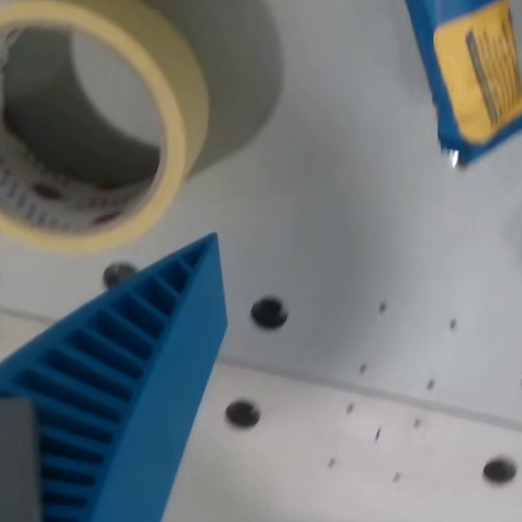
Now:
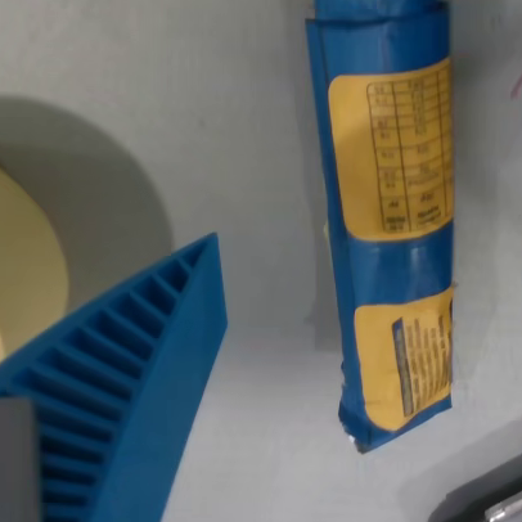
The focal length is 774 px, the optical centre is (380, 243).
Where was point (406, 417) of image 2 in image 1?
[493, 126]
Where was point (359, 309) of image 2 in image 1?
[436, 32]
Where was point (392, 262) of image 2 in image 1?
out of view
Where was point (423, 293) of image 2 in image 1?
[484, 2]
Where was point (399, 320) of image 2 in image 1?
[470, 33]
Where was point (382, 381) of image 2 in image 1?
[467, 94]
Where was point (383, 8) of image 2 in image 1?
out of view
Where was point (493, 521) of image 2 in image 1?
out of view
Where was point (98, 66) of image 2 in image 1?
out of view
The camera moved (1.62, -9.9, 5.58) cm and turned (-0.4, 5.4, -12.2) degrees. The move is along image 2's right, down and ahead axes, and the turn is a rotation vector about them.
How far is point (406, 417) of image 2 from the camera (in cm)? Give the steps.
In image 1: (493, 126)
Lens distortion: small
Without the rotation = (493, 126) rotated by (0.4, -5.4, 12.2) degrees = (442, 140)
Shift in y = 140 - 417 = -277 px
Pixels from centre = 140 - 243 = -103 px
Depth = (focal length · move down - pixels from centre · move ahead) / shift = (774 · (-9.9) - (-103) · 5.58) / (-277) = (-7662.6 - (-574.74)) / (-277) = -7087.86 / (-277) = 25.6 cm
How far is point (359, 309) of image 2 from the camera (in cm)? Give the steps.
In image 1: (436, 32)
Lens distortion: small
Without the rotation = (436, 32) rotated by (0.4, -5.4, 12.2) degrees = (407, 36)
Shift in y = 36 - 309 = -273 px
Pixels from centre = 36 - 243 = -207 px
Depth = (focal length · move down - pixels from centre · move ahead) / shift = (774 · (-9.9) - (-207) · 5.58) / (-273) = (-7662.6 - (-1155.06)) / (-273) = -6507.54 / (-273) = 23.8 cm
